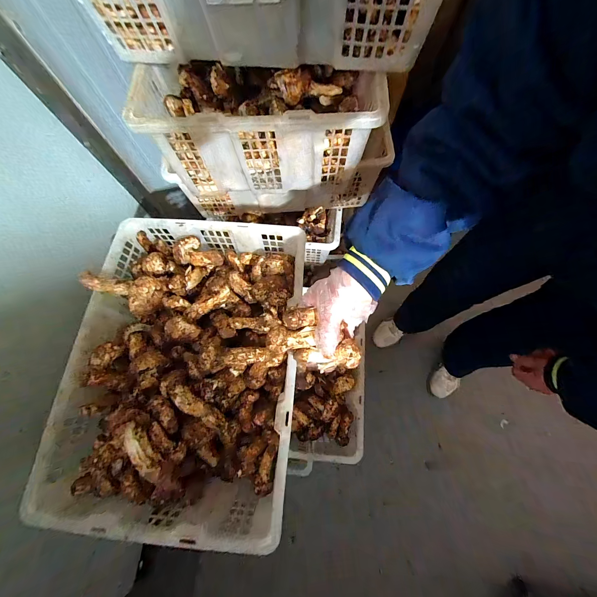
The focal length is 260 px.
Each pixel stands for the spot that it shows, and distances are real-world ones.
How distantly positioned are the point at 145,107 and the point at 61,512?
0.57m

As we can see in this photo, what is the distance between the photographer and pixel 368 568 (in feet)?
3.77

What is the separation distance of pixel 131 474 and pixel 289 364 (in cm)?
27.1

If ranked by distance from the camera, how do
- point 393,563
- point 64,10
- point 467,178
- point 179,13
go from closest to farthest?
point 467,178 < point 179,13 < point 64,10 < point 393,563

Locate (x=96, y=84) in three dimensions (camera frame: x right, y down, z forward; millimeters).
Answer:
(-432, -457, 549)

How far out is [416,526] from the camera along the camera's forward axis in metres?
1.33

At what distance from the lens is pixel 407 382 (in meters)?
0.97

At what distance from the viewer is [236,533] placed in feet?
1.10

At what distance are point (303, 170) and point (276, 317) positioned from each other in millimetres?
256

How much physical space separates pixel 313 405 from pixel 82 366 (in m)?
0.43

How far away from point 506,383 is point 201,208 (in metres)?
1.23

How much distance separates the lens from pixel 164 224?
483 mm

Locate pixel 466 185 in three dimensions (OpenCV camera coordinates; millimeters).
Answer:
(181, -122, 277)

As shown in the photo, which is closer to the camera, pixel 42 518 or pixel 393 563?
pixel 42 518

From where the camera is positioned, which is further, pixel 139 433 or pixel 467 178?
pixel 139 433

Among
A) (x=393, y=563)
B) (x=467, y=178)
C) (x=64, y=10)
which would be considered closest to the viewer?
(x=467, y=178)

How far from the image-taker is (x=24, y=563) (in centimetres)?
61.8

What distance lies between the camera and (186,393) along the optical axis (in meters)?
0.39

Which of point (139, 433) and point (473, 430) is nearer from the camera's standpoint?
point (139, 433)

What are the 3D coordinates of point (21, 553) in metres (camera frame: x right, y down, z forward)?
(-0.677, 0.625, 0.628)

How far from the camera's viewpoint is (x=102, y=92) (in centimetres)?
56.1

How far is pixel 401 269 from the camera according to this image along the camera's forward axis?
299mm

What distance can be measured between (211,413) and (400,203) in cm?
39.4
